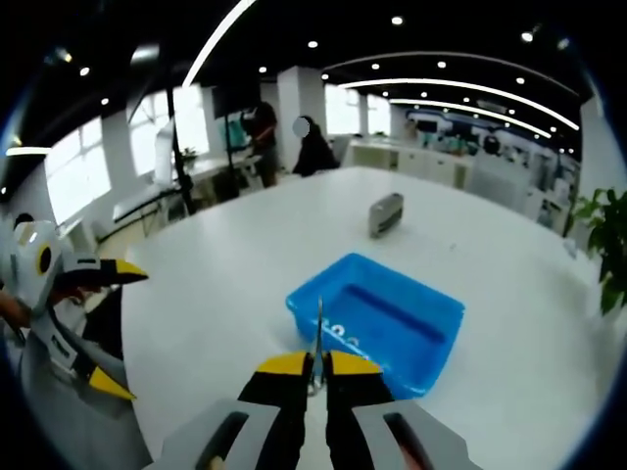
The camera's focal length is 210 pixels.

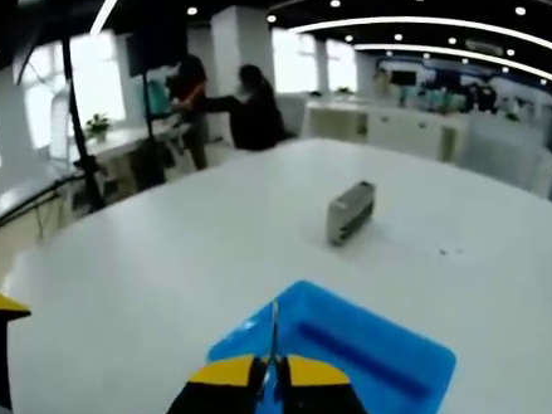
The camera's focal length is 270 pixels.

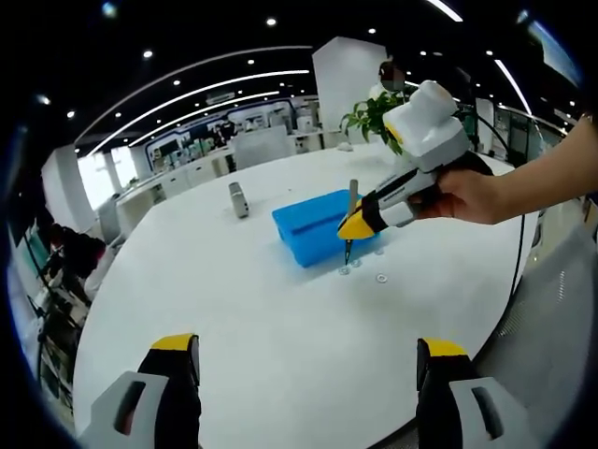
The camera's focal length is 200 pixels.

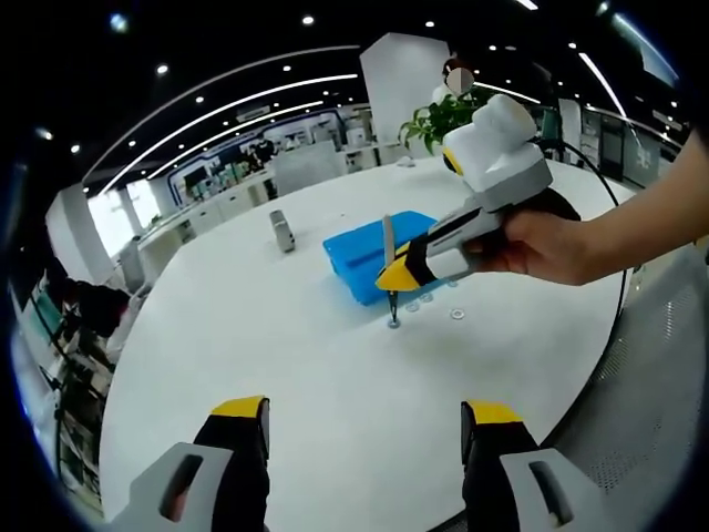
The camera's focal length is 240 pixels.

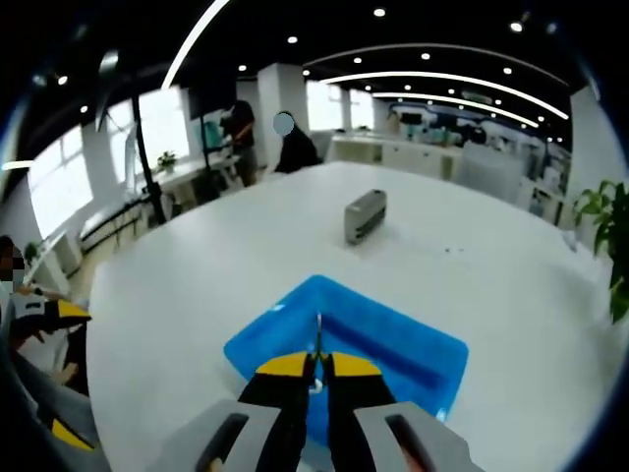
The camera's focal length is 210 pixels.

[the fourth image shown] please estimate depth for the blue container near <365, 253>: About 387 mm
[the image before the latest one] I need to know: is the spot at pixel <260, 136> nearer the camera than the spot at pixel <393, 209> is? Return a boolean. False
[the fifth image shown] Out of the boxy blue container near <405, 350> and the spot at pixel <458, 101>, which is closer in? The boxy blue container near <405, 350>
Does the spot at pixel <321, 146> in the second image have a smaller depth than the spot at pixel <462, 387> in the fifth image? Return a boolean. False
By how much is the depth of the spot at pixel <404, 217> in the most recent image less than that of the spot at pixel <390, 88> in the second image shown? 3923 mm
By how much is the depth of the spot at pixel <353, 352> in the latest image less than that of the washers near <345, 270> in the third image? 95 mm
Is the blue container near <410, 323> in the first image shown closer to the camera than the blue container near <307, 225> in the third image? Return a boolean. True
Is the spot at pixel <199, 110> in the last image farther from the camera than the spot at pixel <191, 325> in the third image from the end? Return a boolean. True
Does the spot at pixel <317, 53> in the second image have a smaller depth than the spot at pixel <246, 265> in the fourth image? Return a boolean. False
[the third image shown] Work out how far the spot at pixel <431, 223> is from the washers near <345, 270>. About 225 mm
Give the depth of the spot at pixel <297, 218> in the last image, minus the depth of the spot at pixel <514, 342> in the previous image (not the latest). 252 mm
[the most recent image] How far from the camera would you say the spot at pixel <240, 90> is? About 3054 mm
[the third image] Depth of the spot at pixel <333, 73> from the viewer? About 2402 mm
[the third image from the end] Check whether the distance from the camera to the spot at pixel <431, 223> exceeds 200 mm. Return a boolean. True
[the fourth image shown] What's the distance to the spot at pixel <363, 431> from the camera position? About 174 mm
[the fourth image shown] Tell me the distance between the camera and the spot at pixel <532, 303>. About 243 mm
